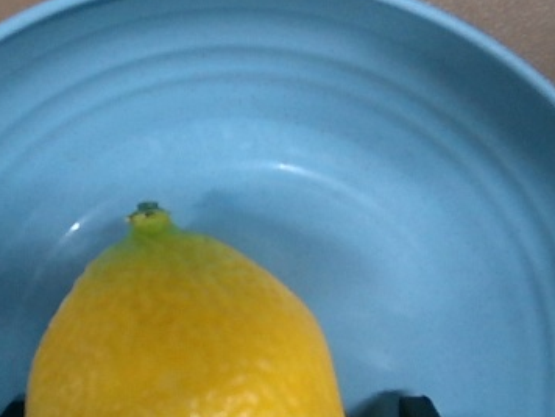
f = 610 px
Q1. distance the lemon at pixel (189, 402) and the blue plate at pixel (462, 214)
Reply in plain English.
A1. Around 7.7 cm, point to point.

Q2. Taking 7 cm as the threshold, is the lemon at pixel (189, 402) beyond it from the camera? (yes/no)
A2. Yes

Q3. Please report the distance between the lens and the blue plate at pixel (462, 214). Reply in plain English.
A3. Roughly 13.9 cm.

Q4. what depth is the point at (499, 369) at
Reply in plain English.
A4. Estimated at 14.4 cm.

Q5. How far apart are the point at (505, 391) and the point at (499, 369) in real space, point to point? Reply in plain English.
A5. Around 0.5 cm, point to point.

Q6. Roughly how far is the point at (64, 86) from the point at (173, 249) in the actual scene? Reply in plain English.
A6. That's roughly 4.4 cm.

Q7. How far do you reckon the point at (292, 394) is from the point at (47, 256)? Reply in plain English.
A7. Straight line: 6.8 cm.

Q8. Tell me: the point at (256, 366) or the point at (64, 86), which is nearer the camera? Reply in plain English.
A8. Pretty sure it's the point at (256, 366).

